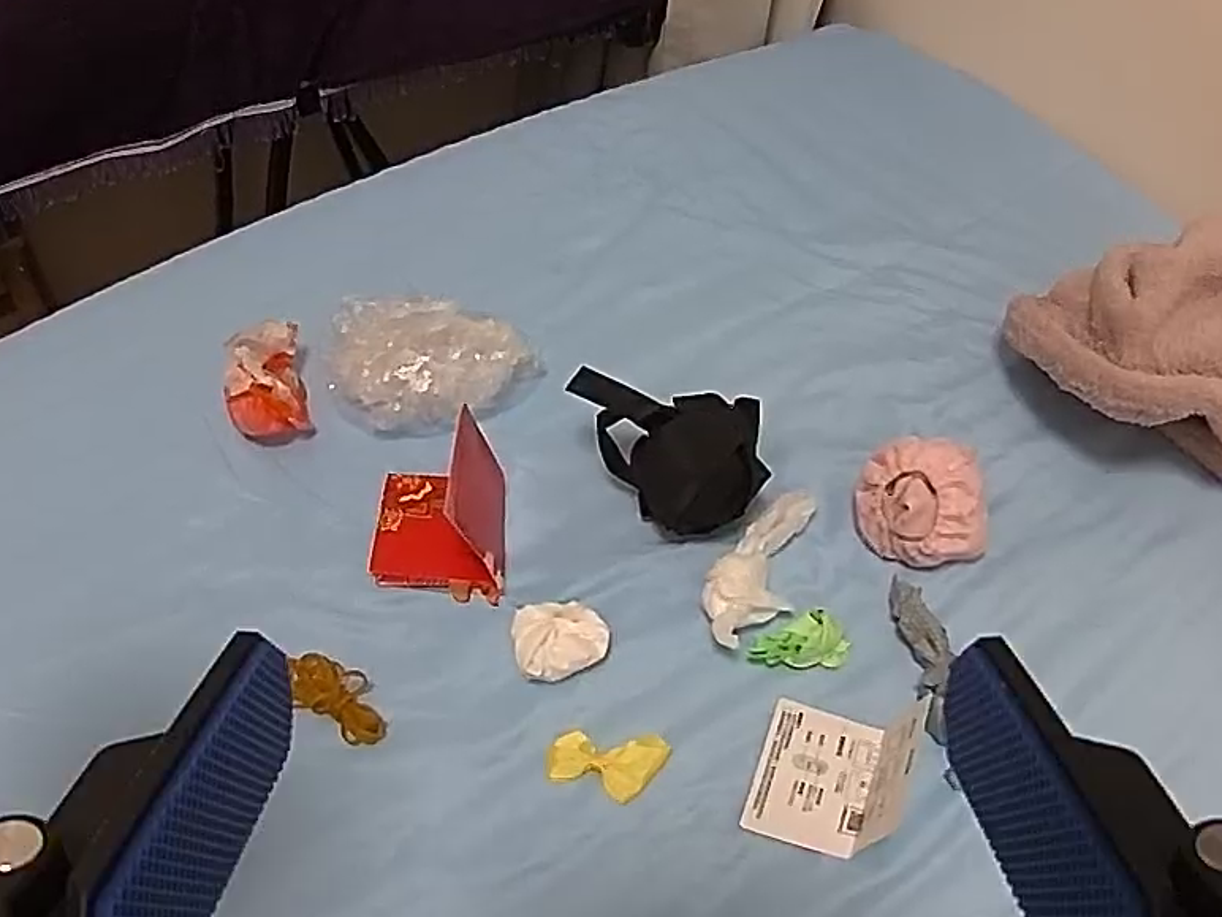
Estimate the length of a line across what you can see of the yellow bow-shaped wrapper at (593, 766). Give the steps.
True span ~ 6.5 cm
Edges: (546, 763), (660, 771)
Apparent span = sqrt((660 - 546)**2 + (771 - 763)**2) = 114 px
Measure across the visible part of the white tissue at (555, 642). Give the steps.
True span ~ 5.8 cm
Edges: (512, 642), (610, 642)
Apparent span = 610 - 512 = 98 px
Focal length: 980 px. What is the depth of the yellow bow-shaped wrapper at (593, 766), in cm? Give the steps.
Distance = focal length * true span / apparent span = 980 * 6.5 / 114 = 55.9 cm
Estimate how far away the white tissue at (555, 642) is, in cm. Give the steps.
Distance = focal length * true span / apparent span = 980 * 5.8 / 98 = 58.0 cm
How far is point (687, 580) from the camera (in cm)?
61.0
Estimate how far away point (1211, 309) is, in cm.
59.7
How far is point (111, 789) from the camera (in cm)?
8.5
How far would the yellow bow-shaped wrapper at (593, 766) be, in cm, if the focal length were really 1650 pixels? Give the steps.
Distance = focal length * true span / apparent span = 1650 * 6.5 / 114 = 94.1 cm
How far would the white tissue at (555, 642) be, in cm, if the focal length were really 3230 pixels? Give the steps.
Distance = focal length * true span / apparent span = 3230 * 5.8 / 98 = 191.2 cm
